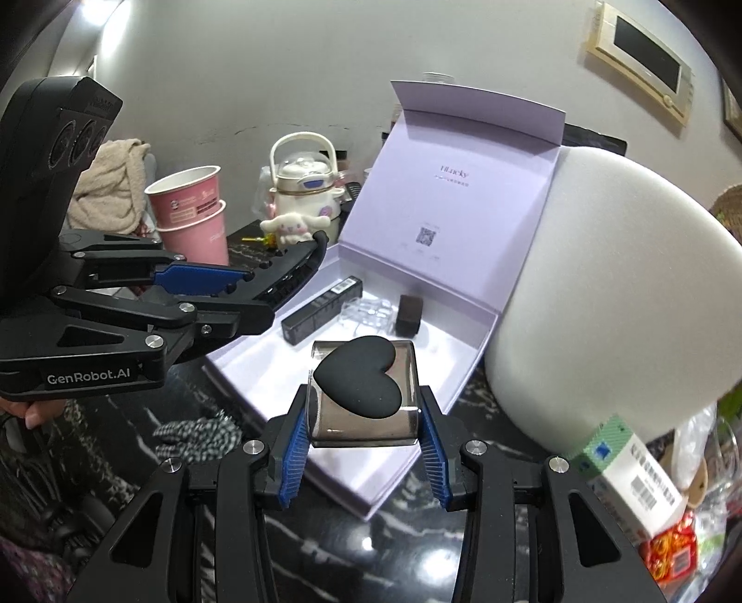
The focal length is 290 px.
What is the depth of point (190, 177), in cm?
26.6
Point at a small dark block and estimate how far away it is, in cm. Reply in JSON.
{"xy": [408, 315], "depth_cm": 29.8}
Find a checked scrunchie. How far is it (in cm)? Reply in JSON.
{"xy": [200, 433], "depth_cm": 17.4}
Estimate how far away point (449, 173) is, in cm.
29.9
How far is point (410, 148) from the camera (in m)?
0.323
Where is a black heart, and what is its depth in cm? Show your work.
Pixel: (360, 378)
Opposite edges: (318, 385), (388, 375)
Span in pixels = sqrt((388 - 318)^2 + (385 - 375)^2) = 71 px
Physical span: about 2.6 cm
Distance = focal length * physical span / span in pixels = 290 * 2.6 / 71 = 10.6 cm
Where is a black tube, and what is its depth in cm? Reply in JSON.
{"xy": [320, 308], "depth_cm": 31.1}
